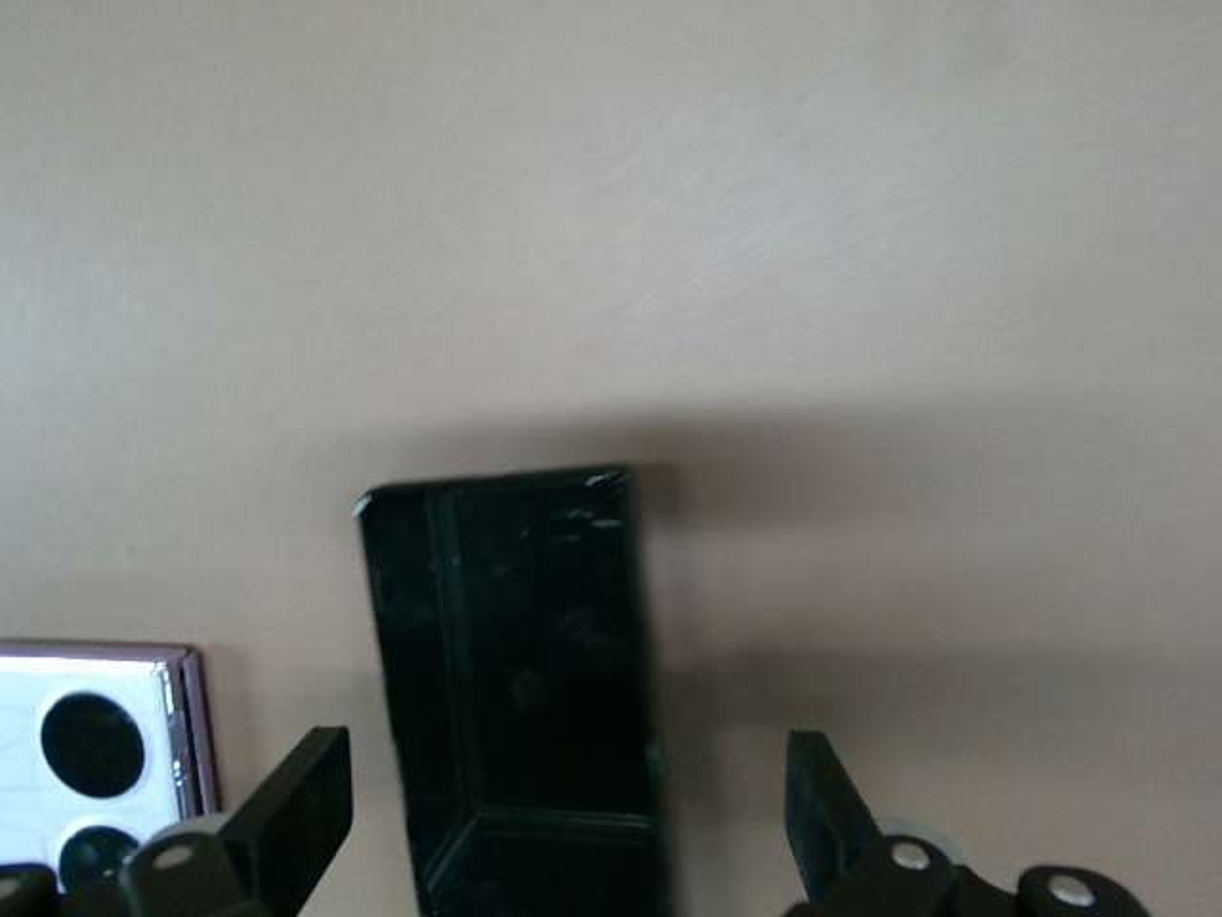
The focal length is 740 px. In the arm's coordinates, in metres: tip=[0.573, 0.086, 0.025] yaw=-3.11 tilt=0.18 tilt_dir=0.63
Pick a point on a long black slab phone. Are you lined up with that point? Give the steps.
Long black slab phone: at (518, 679)
Where the gripper would land: (586, 705)
Offset right in the picture ≈ -0.017 m
Offset up in the picture ≈ 0.006 m
Picture right, in the arm's axes = (cos(yaw), sin(yaw)) = (cos(-3.11), sin(-3.11)) = (-1.000, -0.032)
Picture up, in the arm's axes = (-sin(yaw), cos(yaw)) = (0.032, -1.000)
Move = offset right × picture right + offset up × picture up = -0.017 × (-1.000, -0.032) + 0.006 × (0.032, -1.000) = (0.017, -0.005) m
New position = tip + move = (0.573, 0.086) + (0.017, -0.005) = (0.590, 0.081) m
Distance to move = √(0.017² + (-0.005)²) = 0.018 m
Lined up (within 0.02 m)? 0.018 < 0.02, so yes
